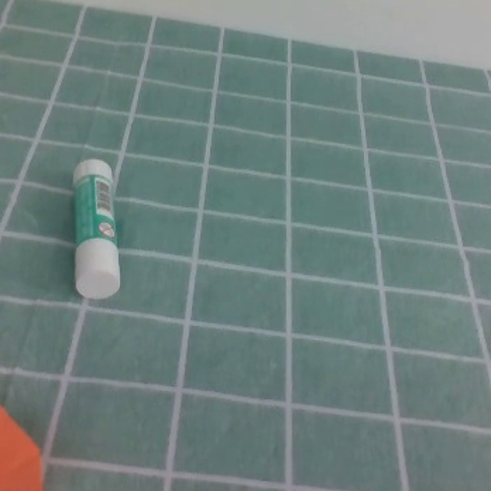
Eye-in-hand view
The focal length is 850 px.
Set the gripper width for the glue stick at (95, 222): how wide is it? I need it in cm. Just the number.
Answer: 1.8
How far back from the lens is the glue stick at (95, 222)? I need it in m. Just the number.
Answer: 0.423
